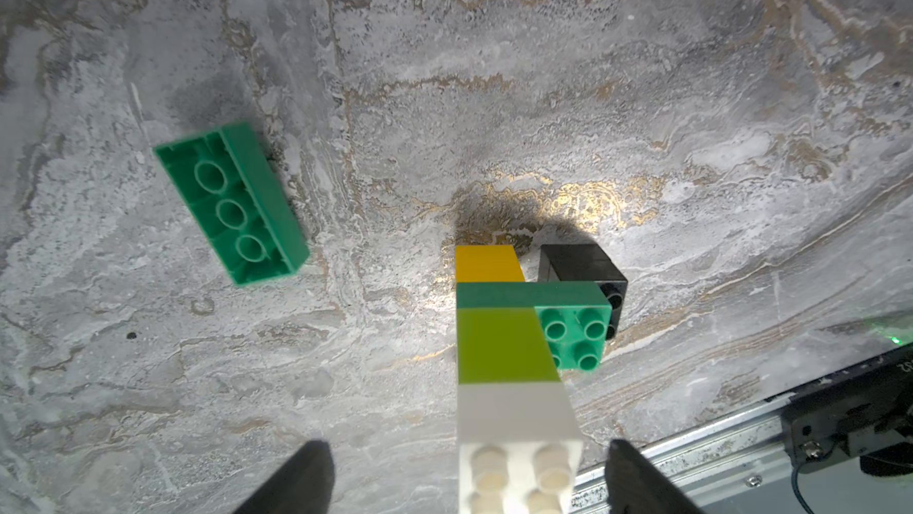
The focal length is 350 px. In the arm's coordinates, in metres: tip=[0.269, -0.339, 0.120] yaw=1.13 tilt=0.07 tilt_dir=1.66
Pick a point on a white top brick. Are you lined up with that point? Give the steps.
White top brick: pixel (517, 481)
Spot straight below the gripper: (470, 462)
Gap right in the picture ≈ 0.012 m
Gap up in the picture ≈ 0.001 m
Picture right, in the arm's axes = (cos(yaw), sin(yaw)) = (cos(1.13), sin(1.13)) = (0.427, 0.904)
Picture up, in the arm's axes = (-sin(yaw), cos(yaw)) = (-0.904, 0.427)
Move = gap right × picture right + gap up × picture up = 0.012 × (0.427, 0.904) + 0.001 × (-0.904, 0.427) = (0.004, 0.011) m
New position = tip + move = (0.269, -0.339) + (0.004, 0.011) = (0.273, -0.328) m
Length of the move = √(0.004² + 0.011²) = 0.012 m
Lined up (within 0.02 m)? 0.012 < 0.02, so yes
